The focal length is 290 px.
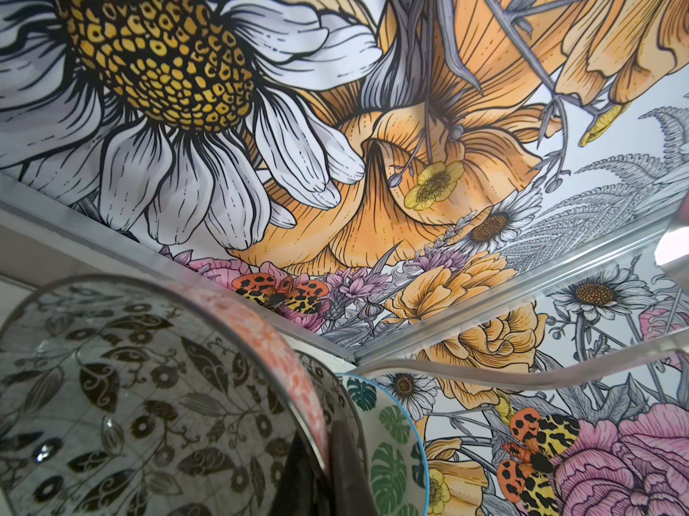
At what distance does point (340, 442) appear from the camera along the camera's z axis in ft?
0.252

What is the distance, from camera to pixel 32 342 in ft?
0.272

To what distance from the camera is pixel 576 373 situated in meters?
0.211

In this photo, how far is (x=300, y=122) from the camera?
228 mm

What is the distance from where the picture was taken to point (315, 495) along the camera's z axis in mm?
67

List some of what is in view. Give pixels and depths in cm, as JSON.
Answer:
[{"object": "green-leaf bowl", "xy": [386, 446], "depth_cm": 23.1}]

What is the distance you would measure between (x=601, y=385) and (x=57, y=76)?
0.710m

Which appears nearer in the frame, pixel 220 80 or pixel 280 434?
pixel 280 434

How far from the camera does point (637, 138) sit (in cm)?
37.0

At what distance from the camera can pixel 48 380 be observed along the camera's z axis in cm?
9.3

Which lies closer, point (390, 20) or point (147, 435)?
point (147, 435)

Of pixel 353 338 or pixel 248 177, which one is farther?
pixel 353 338

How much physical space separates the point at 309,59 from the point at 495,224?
0.325m

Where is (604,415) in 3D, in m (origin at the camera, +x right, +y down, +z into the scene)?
(0.391, 0.224, 0.458)

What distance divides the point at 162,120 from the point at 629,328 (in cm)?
67.7

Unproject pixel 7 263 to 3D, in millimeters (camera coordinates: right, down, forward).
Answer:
(-153, 2, 119)

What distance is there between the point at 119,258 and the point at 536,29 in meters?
0.376

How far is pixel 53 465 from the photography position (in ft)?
0.314
